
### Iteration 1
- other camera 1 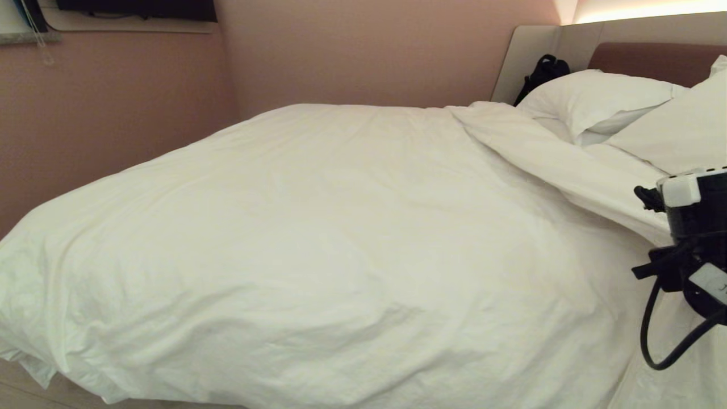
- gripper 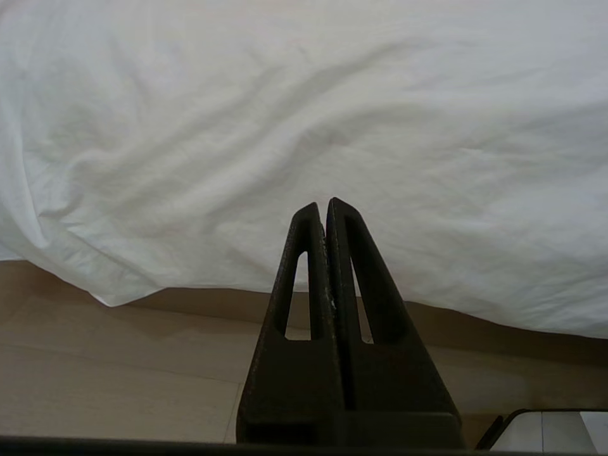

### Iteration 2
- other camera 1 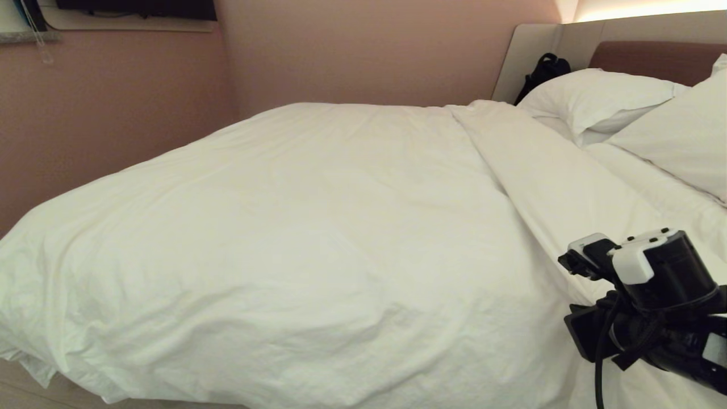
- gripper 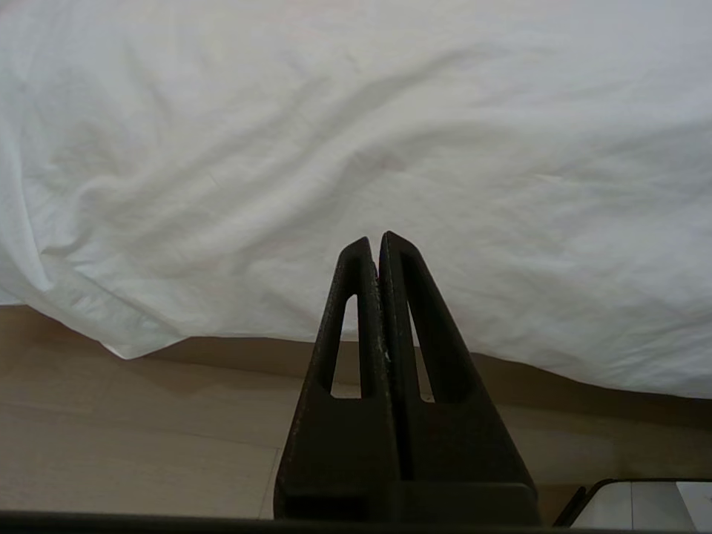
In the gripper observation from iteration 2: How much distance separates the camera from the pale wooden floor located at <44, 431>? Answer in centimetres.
78.9 centimetres
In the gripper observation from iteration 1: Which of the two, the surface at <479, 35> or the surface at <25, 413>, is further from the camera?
The surface at <25, 413>
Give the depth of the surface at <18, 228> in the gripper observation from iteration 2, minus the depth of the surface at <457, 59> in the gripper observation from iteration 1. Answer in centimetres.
8.3 centimetres
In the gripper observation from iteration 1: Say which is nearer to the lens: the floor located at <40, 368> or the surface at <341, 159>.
The surface at <341, 159>
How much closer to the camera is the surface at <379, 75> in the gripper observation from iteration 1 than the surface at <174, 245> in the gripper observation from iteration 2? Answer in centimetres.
6.6 centimetres
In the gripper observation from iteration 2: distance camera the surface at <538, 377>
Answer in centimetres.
82.8 centimetres
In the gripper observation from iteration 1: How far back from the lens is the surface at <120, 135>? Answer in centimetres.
41.3 centimetres
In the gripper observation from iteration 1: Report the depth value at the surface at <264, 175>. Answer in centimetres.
39.8 centimetres
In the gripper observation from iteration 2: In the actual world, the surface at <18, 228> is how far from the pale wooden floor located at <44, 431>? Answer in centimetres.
51.2 centimetres
